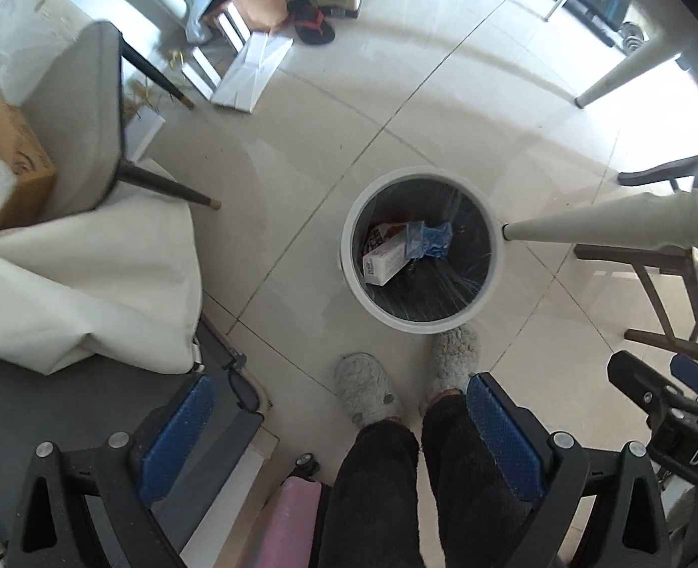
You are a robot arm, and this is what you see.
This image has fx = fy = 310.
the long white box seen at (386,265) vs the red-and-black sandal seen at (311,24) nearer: long white box
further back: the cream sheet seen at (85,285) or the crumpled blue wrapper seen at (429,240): crumpled blue wrapper
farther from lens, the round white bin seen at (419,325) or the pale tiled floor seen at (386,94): pale tiled floor
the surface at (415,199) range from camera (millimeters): 522
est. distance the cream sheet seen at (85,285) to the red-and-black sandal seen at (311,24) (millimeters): 841
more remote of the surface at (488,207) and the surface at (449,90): surface at (449,90)
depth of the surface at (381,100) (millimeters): 684
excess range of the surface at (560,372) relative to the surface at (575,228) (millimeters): 309
